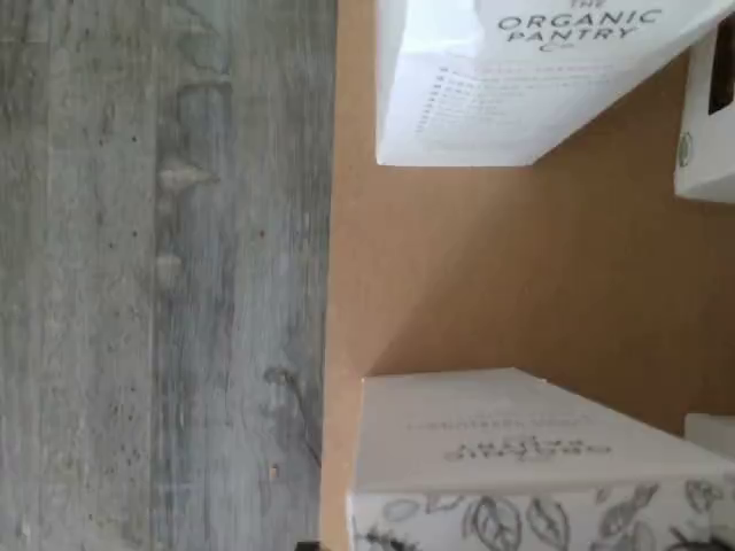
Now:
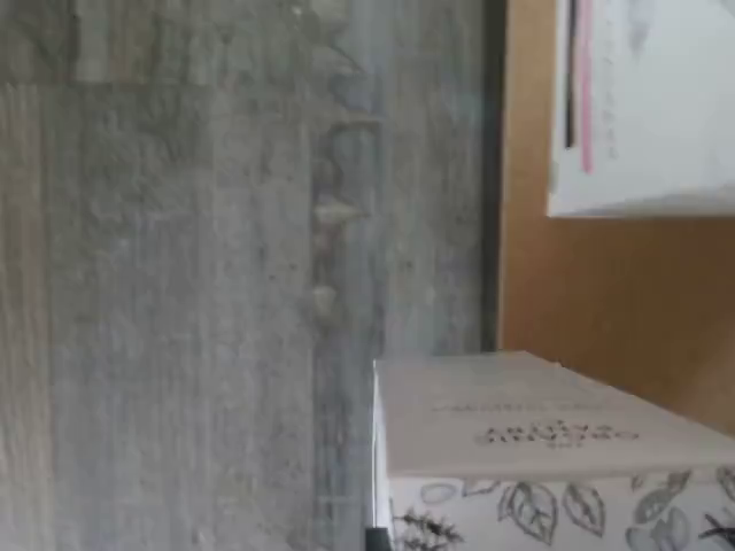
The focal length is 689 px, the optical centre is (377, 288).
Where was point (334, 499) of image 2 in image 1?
[175, 487]
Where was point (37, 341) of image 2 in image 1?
out of view
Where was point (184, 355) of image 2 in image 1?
[12, 327]
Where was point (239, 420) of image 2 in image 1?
[70, 400]
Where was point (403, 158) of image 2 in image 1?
[255, 121]
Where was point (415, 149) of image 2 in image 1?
[267, 112]
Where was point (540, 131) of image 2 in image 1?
[368, 72]
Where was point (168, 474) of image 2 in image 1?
out of view
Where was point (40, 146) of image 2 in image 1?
out of view
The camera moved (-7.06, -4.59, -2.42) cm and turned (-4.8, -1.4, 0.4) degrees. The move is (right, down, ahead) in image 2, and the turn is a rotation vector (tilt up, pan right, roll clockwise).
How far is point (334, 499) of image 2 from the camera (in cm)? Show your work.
In image 1: (175, 487)
Lens distortion: small
With the camera's turn undone = (175, 487) rotated by (4.8, 1.4, -0.4) degrees = (198, 426)
Disparity in x = 198 − 334 = -136 px
Pixels from centre = 198 − 377 = -179 px
Depth = (focal length × move right − pixels from centre × move ahead) ÷ disparity = (689 × (-7.06) − (-179) × (-2.42)) ÷ (-136) = (-4864.34 − 433.18) ÷ (-136) = -5297.52 ÷ (-136) = 39.0 cm
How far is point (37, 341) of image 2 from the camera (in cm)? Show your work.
In image 1: out of view, so can't triangulate
Estimated depth ≈ 38.2 cm
